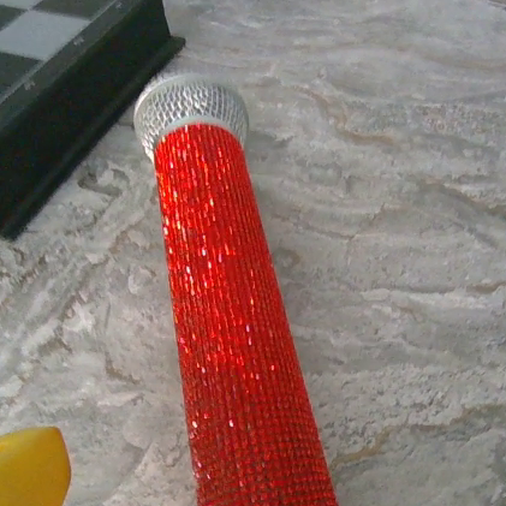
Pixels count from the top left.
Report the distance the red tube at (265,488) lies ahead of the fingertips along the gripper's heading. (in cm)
1.4 cm
